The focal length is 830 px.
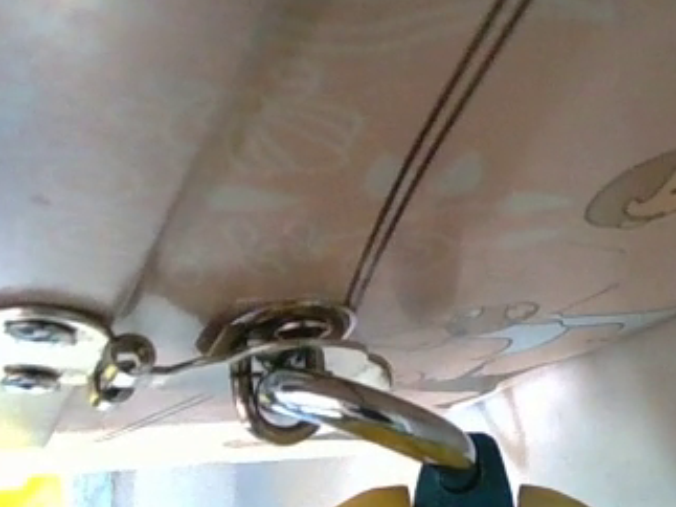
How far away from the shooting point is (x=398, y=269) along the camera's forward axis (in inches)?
2.85

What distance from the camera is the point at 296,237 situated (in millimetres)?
64

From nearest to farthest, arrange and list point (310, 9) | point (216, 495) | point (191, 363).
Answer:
point (310, 9) < point (191, 363) < point (216, 495)

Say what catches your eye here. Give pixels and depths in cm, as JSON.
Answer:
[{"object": "padlock", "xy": [459, 476], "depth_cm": 8.9}]

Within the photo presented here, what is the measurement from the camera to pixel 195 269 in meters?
0.067

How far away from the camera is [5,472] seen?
151 mm

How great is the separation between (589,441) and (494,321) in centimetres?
3.6

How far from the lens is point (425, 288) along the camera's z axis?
7.9cm

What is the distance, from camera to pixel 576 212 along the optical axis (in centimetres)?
6.5

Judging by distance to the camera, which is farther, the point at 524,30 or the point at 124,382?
the point at 124,382

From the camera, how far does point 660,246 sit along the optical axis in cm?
7.5

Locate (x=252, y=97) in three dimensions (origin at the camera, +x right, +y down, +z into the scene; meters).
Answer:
(-0.004, -0.008, 0.045)

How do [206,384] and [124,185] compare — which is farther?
[206,384]

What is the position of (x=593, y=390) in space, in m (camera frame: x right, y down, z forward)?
(0.038, 0.020, 0.117)

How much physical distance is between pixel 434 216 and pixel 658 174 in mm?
17

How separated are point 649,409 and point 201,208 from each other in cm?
7.5

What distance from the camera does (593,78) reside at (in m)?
0.046
